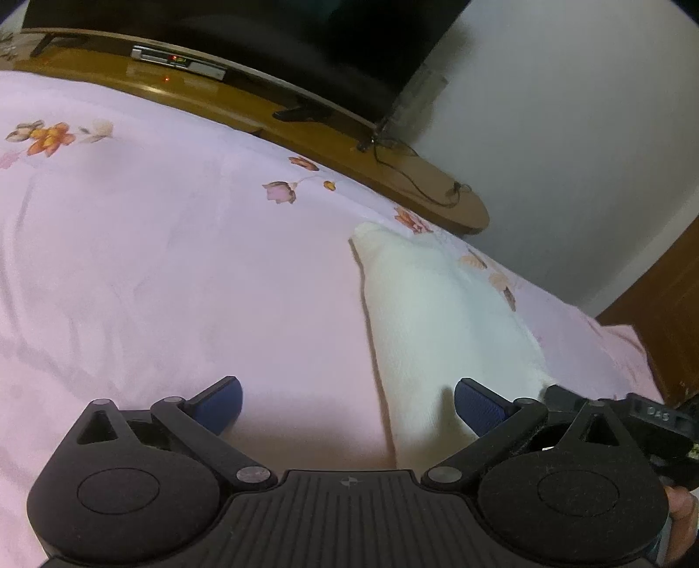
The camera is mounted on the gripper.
Can the camera see the set-top box right now? Write 1 for yes and 0 for no.
1

How far from the pink floral bedsheet @ x=175, y=261 is the point at x=305, y=398?
approx 0.098 meters

Give a pixel on the wooden TV bench, and its distance along the optical axis in m.
x=245, y=105, 0.575 meters

From the camera, how far is the small white garment?
I'd say 0.190 meters.

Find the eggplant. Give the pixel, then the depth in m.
I can't spot any eggplant.

